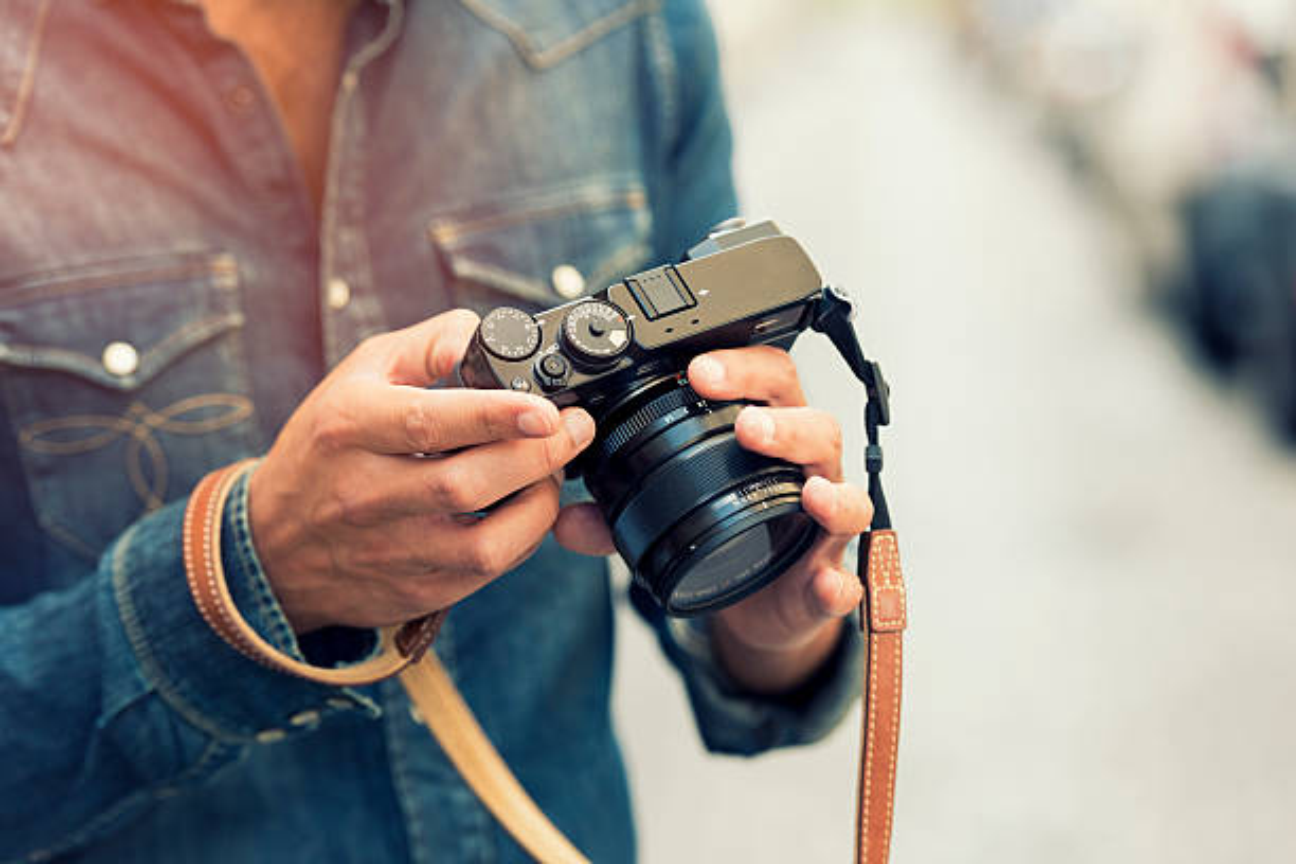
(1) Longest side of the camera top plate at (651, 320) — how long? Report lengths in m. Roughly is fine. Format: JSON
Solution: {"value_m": 0.14}
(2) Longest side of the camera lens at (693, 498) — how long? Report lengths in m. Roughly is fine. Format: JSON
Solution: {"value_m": 0.08}
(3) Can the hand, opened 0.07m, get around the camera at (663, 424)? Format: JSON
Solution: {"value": false}
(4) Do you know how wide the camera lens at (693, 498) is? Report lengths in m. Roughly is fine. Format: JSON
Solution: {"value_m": 0.06}
